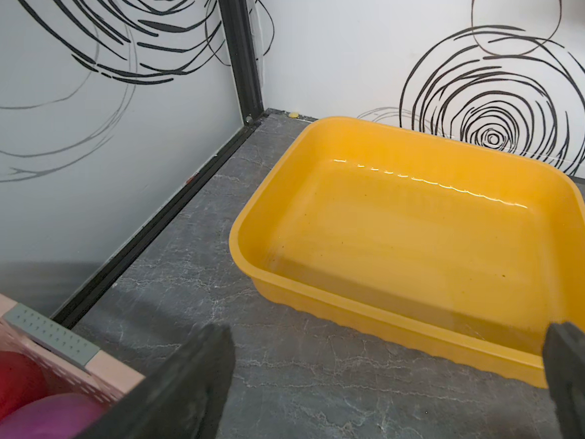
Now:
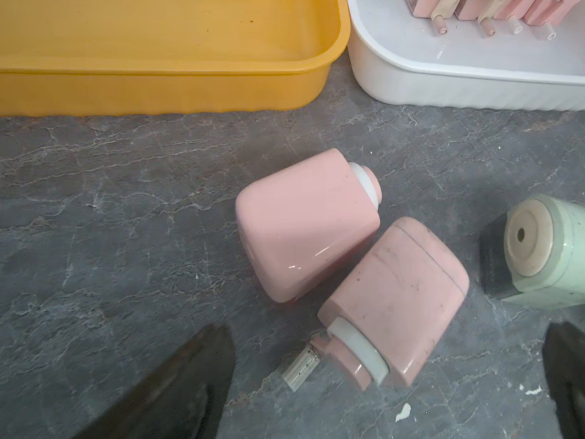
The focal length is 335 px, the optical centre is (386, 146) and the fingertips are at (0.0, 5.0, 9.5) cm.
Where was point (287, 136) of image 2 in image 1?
[532, 413]
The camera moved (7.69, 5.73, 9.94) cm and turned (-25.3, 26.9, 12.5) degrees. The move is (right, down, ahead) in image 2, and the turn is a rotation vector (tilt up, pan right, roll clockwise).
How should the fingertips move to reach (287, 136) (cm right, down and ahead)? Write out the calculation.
Match in image 1: (532, 413)
Lens distortion: small
Corrected for the turn = (532, 413) rotated by (25.3, -26.9, -12.5) degrees = (381, 200)
Disparity in x = 381 − 287 = 94 px
Pixels from centre = 381 − 386 = -5 px
Depth = (focal length × move right − pixels from centre × move ahead) ÷ disparity = (335 × 7.69 − (-5) × 9.94) ÷ 94 = (2576.15 − (-49.7)) ÷ 94 = 2625.85 ÷ 94 = 27.9 cm
Right of the camera = (x − centre x) × depth ÷ focal length = (287 − 386) × 27.9 ÷ 335 = -8.2 cm
Down from the camera = (y − centre y) × depth ÷ focal length = (136 − 146) × 27.9 ÷ 335 = -0.8 cm
From the fingertips = (right, down, depth) − fingertips = (-8.2, -0.8, 27.9) − (0.0, 5.0, 9.5) = (-8.2, -5.8, 18.4) cm
Would the fingertips close on that exact spot? no
